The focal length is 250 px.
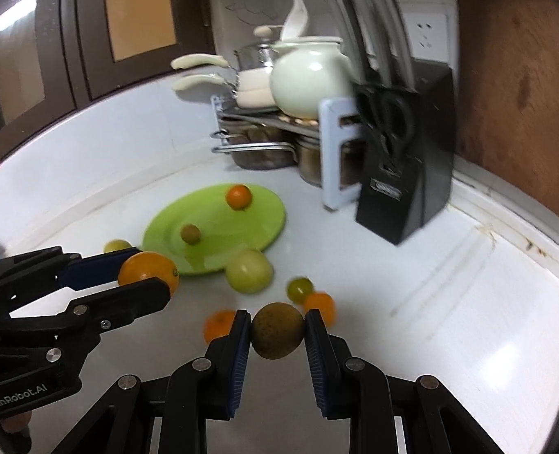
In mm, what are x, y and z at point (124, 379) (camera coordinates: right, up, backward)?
(-51, -48, -59)

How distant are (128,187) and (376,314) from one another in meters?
0.598

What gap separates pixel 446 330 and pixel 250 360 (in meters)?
0.198

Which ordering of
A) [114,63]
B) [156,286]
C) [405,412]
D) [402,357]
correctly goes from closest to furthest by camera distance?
[405,412]
[156,286]
[402,357]
[114,63]

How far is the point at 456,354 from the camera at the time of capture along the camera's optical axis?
6.90 inches

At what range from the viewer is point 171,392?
0.057 m

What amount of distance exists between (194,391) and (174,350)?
19.1cm

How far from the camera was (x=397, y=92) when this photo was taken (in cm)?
19.7

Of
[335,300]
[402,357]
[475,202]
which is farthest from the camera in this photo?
[475,202]

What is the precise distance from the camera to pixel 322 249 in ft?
1.040

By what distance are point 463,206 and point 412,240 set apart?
0.491ft

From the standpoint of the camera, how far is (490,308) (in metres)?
0.204

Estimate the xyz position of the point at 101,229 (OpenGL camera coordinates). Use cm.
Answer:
(-36.7, 0.3, -42.8)

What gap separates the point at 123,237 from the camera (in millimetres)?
394

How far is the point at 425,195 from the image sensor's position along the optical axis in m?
0.277

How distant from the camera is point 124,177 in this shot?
1.745 feet

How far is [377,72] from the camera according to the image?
21.9 cm

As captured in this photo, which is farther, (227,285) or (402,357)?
(227,285)

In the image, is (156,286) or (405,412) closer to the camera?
(405,412)

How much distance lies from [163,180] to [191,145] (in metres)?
0.117

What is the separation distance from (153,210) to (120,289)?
1.317 ft

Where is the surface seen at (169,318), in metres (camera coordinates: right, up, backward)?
(-0.123, -0.100, -0.249)

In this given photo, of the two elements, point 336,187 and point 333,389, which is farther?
point 336,187
